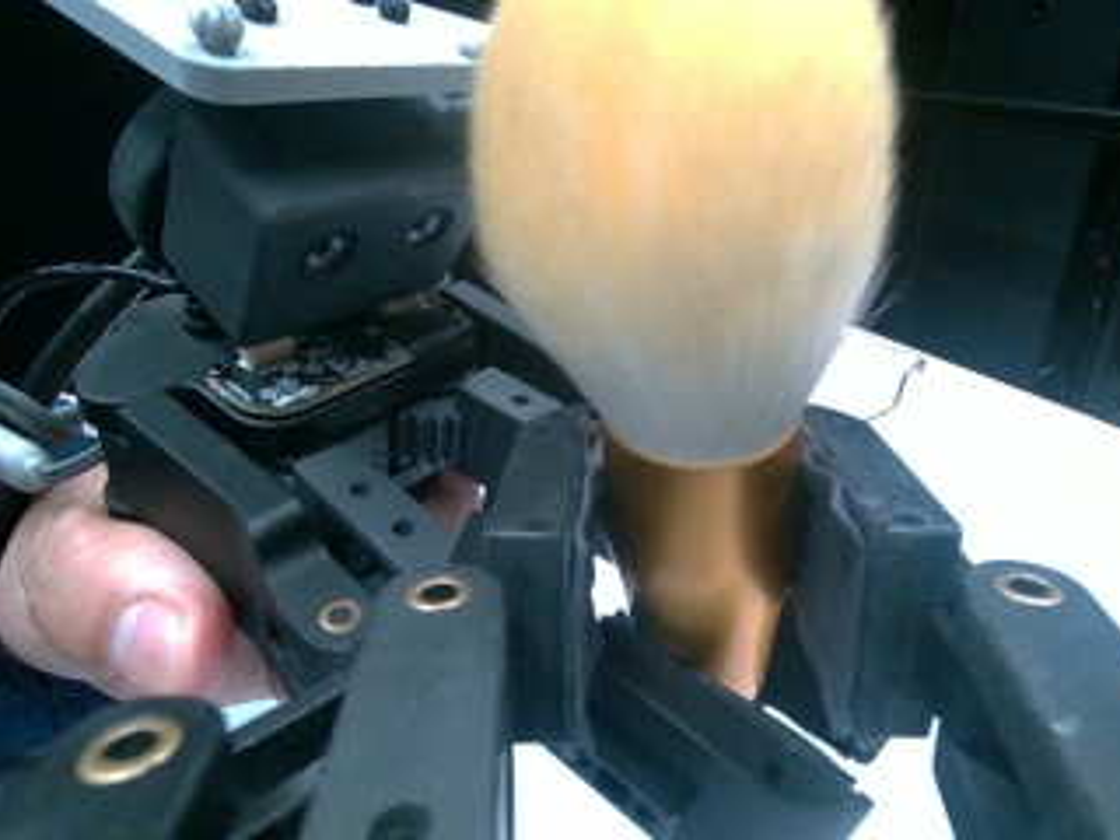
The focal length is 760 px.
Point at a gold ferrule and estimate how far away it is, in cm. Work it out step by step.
Position in the image: (701, 523)
Edges: (619, 564), (787, 561)
Size in pixels = √((787 - 619)² + (564 - 561)²) = 168 px
Real size ≈ 2.0 cm
Distance from the camera = focal length · real size / size in pixels = 760 · 2.0 / 168 = 9.0 cm
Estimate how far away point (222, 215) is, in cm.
11.8
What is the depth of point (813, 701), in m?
0.094
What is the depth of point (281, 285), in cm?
12.6
